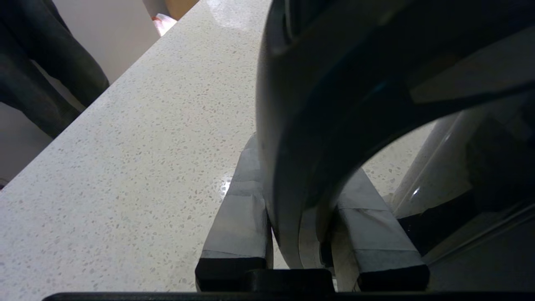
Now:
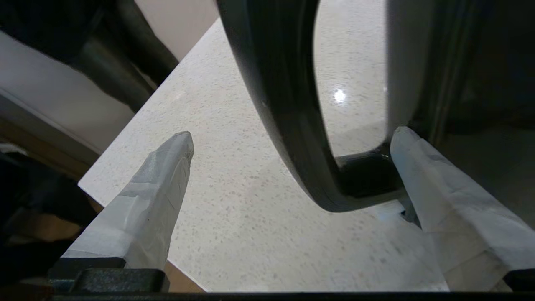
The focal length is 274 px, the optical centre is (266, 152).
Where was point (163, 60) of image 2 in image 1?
[82, 67]
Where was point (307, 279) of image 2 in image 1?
out of view
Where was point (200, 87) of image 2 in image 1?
[137, 125]
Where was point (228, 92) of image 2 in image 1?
[174, 137]
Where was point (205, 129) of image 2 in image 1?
[144, 185]
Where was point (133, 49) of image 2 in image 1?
[40, 48]
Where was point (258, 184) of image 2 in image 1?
hidden
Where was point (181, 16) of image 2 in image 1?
[105, 15]
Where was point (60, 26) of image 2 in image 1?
out of view
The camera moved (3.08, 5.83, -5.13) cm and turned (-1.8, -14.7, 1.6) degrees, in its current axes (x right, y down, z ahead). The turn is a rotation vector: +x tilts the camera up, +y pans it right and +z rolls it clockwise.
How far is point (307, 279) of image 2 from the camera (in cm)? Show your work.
In image 1: out of view, so can't triangulate
Depth by eye ≈ 21.2 cm
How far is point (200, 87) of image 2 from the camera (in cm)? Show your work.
In image 1: (137, 125)
Lens distortion: small
Without the rotation = (137, 125) rotated by (1.8, 14.7, -1.6) degrees = (214, 121)
Parallax in y = 121 - 87 = 34 px
Pixels from centre = 121 - 152 = -31 px
Depth = (focal length * move down - pixels from centre * move ahead) / parallax = (274 * 5.83 - (-31) * (-5.13)) / 34 = (1597.42 - 159.03) / 34 = 1438.39 / 34 = 42.3 cm
